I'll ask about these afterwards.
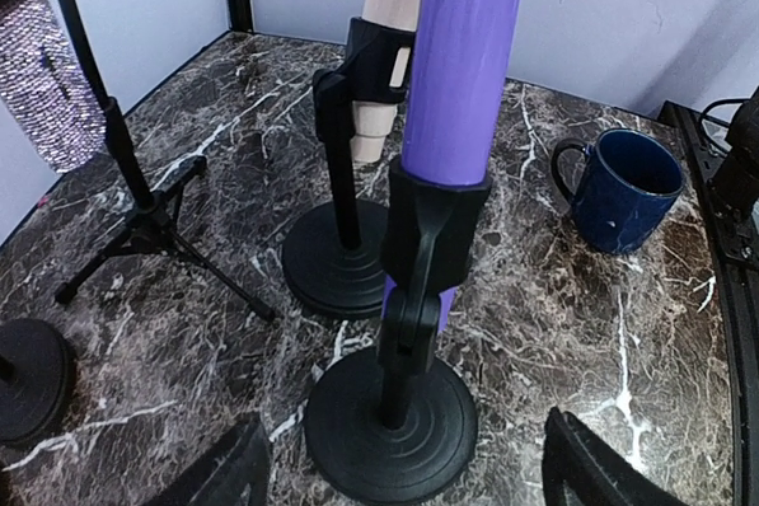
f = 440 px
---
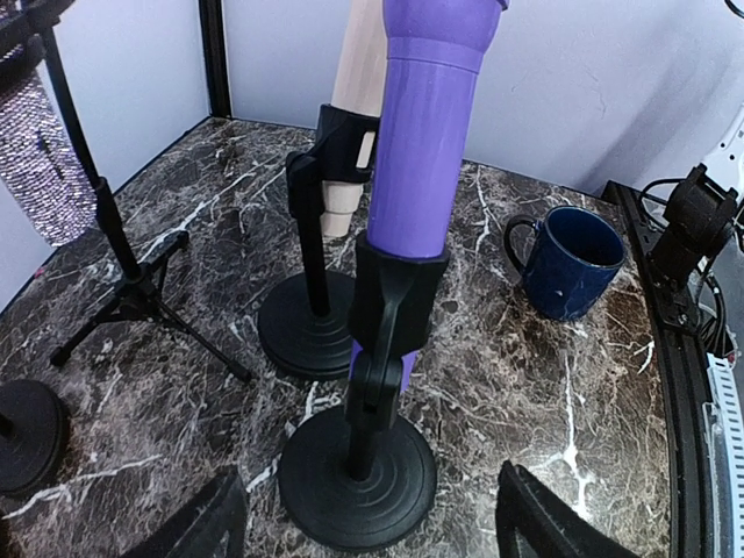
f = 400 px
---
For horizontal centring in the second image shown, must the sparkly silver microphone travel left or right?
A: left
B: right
B: right
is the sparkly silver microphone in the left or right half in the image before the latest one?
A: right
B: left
B: left
